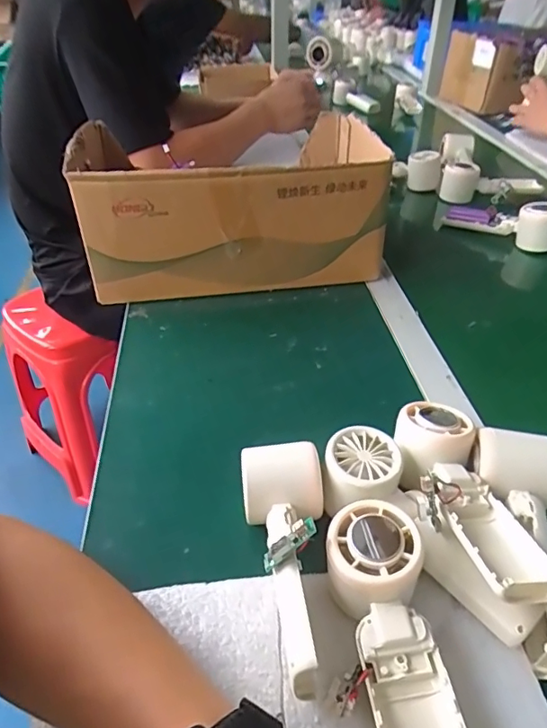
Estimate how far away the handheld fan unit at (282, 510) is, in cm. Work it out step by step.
Opposite edges: (277, 444), (303, 701)
Physical size ≈ 16.6 cm
Size in pixels = √((303 − 277)² + (701 − 444)²) = 258 px
Focal length ≈ 520 px
Depth = focal length × physical size / size in pixels = 520 × 16.6 / 258 = 33.5 cm
